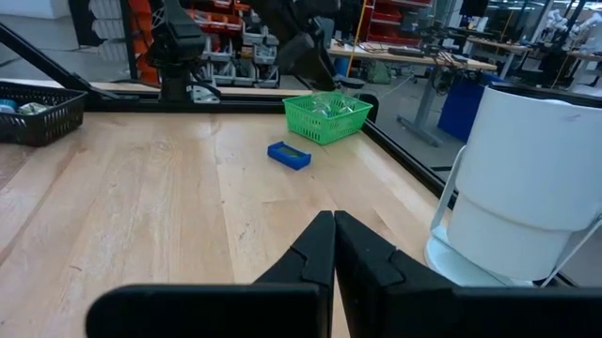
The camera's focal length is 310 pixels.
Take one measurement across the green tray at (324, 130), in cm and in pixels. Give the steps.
Real size: about 16.0 cm
Edge pixels: (287, 123), (368, 112)
Size in the image = sqrt((368 - 287)^2 + (123 - 112)^2) = 82 px
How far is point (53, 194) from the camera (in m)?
0.34
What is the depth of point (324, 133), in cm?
53.7
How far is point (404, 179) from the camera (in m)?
0.48
